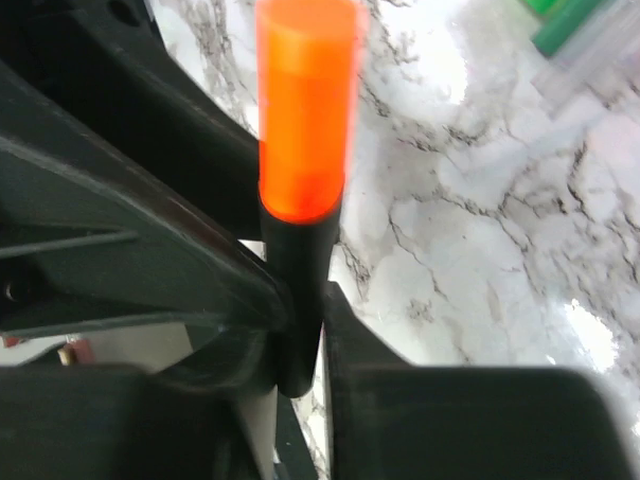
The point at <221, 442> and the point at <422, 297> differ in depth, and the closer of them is the point at <221, 442>.
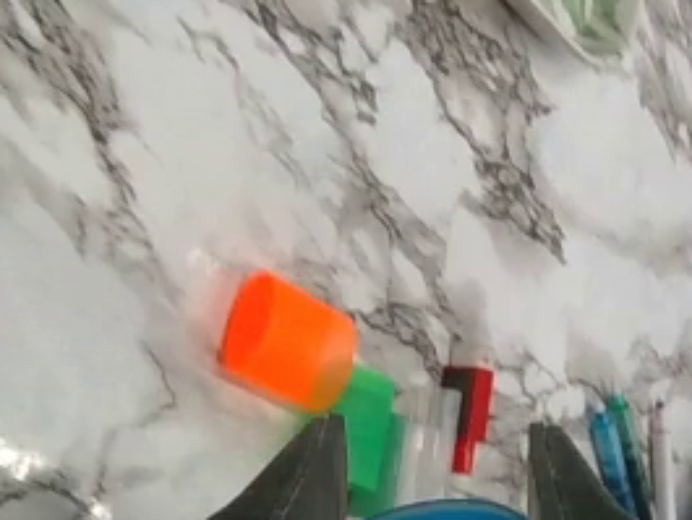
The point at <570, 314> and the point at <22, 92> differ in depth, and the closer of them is the point at <22, 92>.
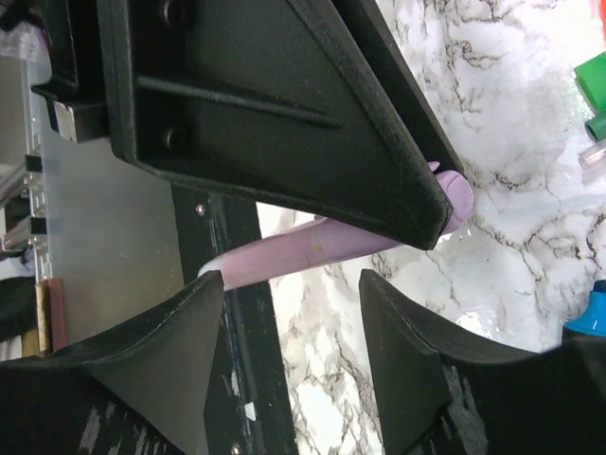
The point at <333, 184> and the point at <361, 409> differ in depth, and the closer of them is the point at <333, 184>.
